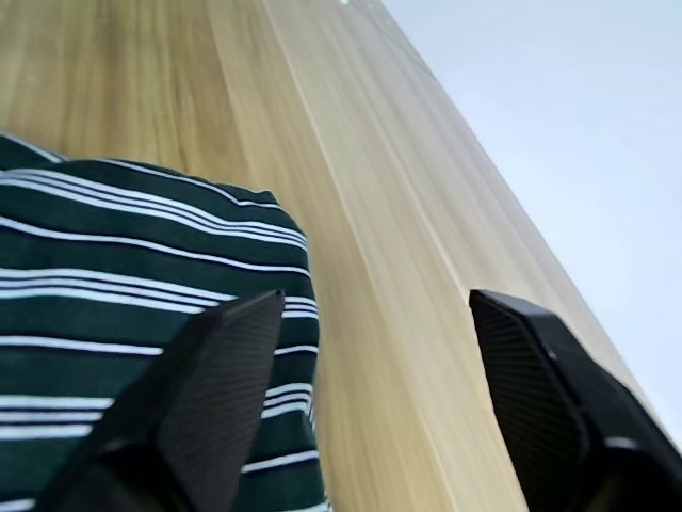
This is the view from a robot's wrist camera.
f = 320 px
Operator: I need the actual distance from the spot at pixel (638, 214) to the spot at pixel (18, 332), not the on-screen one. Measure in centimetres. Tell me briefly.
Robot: Close to 73.7 cm.
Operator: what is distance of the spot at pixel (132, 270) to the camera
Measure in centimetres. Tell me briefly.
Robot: 14.1 cm.
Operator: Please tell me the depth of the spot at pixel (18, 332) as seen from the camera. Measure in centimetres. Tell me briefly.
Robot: The spot at pixel (18, 332) sits about 10.8 cm away.
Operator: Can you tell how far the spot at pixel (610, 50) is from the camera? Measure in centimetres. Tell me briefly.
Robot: Roughly 51.1 cm.
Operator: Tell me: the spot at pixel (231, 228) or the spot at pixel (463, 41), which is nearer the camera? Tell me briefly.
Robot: It looks like the spot at pixel (231, 228) is nearer.
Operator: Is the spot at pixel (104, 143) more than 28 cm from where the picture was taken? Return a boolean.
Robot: False
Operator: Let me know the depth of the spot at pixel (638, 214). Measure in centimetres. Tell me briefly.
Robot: 52.9 cm.
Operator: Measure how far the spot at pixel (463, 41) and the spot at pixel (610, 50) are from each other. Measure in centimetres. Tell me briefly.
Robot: Estimated: 25.8 cm.
